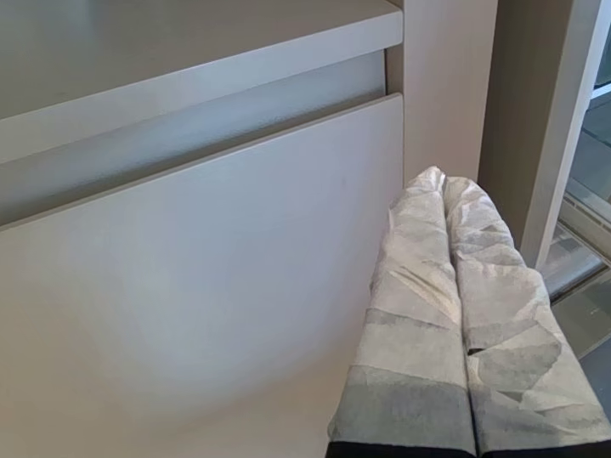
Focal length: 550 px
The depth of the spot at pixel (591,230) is 48.5 centimeters.
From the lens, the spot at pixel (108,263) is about 30.5 centimeters away.
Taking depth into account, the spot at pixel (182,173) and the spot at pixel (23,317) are 10.6 centimeters apart.
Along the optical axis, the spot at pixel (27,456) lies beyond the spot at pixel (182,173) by 7.1 centimeters.
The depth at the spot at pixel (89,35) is 29.5 centimeters.
